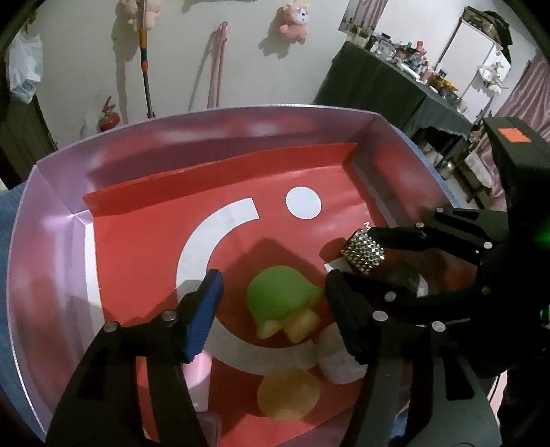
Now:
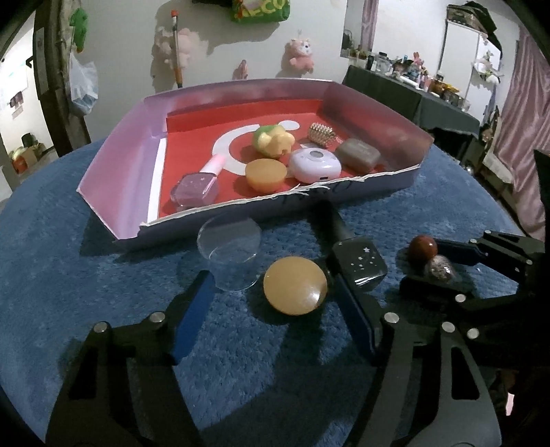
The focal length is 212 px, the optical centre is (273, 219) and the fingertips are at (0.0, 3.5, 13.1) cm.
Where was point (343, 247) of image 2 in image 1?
out of view
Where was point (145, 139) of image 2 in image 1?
[60, 224]
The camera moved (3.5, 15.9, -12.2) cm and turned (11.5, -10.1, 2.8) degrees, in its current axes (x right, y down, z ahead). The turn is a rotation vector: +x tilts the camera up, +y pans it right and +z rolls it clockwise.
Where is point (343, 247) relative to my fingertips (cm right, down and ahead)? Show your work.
In image 1: out of view, so can't triangulate
Depth by eye: about 13.3 cm
Right of the camera: about 4.6 cm
Down from the camera: about 1.8 cm
From the fingertips = (right, down, depth) - fingertips = (4.6, 1.8, 13.3) - (0.0, 3.5, 13.1) = (4.6, -1.7, 0.2) cm
Between the fingers? maybe
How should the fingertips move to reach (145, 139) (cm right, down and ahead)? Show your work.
In image 1: (60, 224)
Lens distortion: too large to triangulate
Depth by eye: about 24.6 cm
Right of the camera: about -18.2 cm
Down from the camera: about -11.3 cm
From the fingertips = (right, down, depth) - fingertips = (-18.2, -11.3, 24.6) - (0.0, 3.5, 13.1) = (-18.2, -14.8, 11.5) cm
Between the fingers? no
